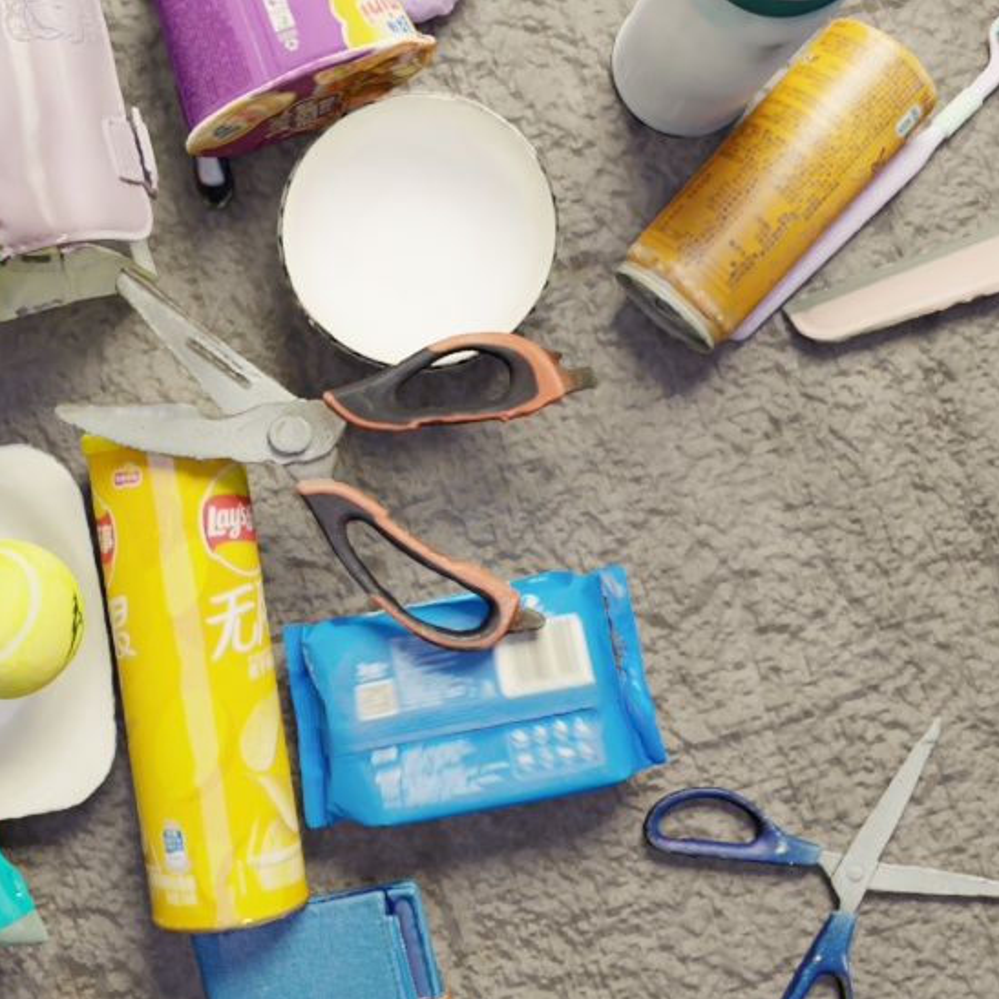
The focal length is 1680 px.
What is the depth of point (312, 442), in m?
0.67
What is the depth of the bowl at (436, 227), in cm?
72.0
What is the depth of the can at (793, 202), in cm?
71.8
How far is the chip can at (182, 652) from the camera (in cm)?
72.0
